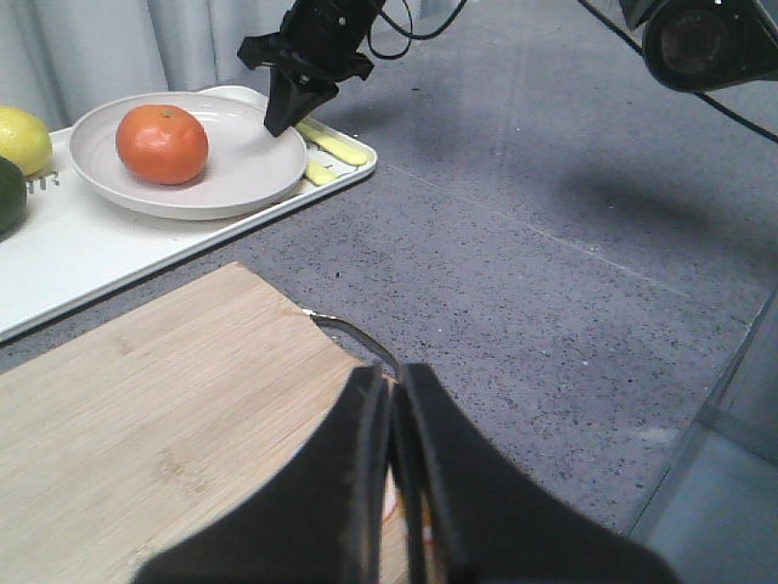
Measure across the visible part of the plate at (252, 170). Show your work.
True size ≈ 19.7 cm
Opposite edges: (71, 156), (306, 156)
Apparent size = 306 - 71 = 235 px
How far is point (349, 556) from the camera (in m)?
0.06
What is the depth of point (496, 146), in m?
0.62
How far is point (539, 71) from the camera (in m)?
0.80
